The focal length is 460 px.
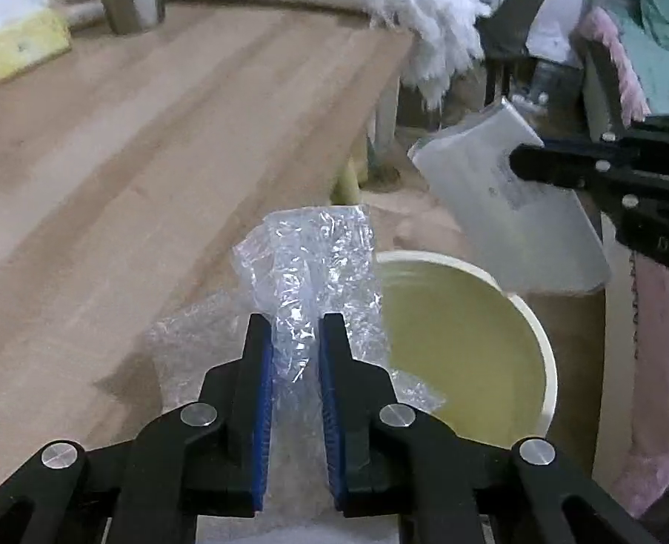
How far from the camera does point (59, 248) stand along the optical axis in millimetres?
226

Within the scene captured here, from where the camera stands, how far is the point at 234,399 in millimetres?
87

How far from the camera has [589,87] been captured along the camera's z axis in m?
1.52

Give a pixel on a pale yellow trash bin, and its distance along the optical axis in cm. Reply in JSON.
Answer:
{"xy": [536, 337], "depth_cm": 36.2}

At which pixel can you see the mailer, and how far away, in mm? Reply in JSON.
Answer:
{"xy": [507, 202], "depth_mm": 227}

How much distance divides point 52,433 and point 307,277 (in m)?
0.13

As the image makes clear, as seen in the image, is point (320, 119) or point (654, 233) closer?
point (654, 233)

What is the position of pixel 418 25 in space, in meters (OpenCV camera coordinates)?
(0.093, -0.253, 0.424)

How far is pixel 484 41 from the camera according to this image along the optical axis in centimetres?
112.2

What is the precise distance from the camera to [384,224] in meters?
1.25

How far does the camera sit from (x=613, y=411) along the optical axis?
70.2cm

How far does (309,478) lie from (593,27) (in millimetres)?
1989

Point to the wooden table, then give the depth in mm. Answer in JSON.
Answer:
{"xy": [121, 166], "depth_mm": 276}

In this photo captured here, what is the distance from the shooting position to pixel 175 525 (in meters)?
0.05

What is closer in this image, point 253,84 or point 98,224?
point 98,224

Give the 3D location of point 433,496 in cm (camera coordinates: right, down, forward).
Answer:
(1.5, 3.4, 6.3)

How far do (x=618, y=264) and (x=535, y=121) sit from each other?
3.108 ft

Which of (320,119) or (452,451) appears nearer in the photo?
(452,451)

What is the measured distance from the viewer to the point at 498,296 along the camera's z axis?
39.4cm

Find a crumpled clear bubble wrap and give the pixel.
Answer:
(313, 273)

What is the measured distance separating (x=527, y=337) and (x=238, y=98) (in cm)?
31.3
